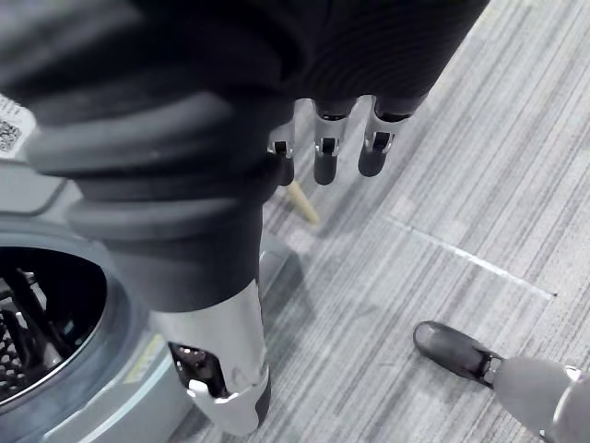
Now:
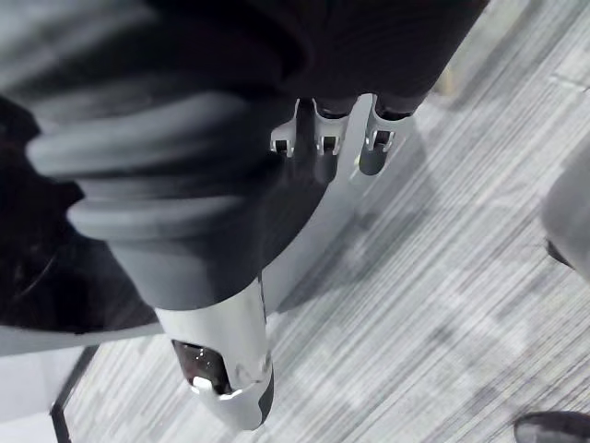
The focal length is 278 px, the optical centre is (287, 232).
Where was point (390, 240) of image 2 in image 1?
[277, 357]
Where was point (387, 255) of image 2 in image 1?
[275, 373]
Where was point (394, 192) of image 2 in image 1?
[278, 308]
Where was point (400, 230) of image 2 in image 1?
[285, 347]
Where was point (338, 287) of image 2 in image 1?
hidden
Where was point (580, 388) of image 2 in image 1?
out of view
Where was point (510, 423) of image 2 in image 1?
out of view
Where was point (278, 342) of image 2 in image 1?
out of view
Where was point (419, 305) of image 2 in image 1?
[304, 427]
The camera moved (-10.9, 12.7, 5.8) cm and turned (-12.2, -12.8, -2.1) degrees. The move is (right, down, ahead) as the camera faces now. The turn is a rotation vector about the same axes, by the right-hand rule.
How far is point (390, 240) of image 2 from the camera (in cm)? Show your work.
Same point in image 1: (277, 357)
Lens distortion: small
Corrected for the turn = (277, 357) rotated by (12.2, 12.8, 2.1) degrees = (335, 293)
Parallax in x = 335 - 390 = -55 px
Pixels from centre = 335 - 287 = 48 px
Depth = (focal length * move right - pixels from centre * move ahead) / parallax = (278 * (-10.9) - 48 * 5.8) / (-55) = (-3030.2 - 278.4) / (-55) = -3308.6 / (-55) = 60.2 cm
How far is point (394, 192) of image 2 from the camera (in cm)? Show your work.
Same point in image 1: (278, 308)
Lens distortion: small
Corrected for the turn = (278, 308) rotated by (12.2, 12.8, 2.1) degrees = (339, 248)
Parallax in y = 248 - 192 = 56 px
Pixels from centre = 248 - 232 = 16 px
Depth = (focal length * move down - pixels from centre * move ahead) / parallax = (278 * 12.7 - 16 * 5.8) / 56 = (3530.6 - 92.8) / 56 = 3437.8 / 56 = 61.4 cm
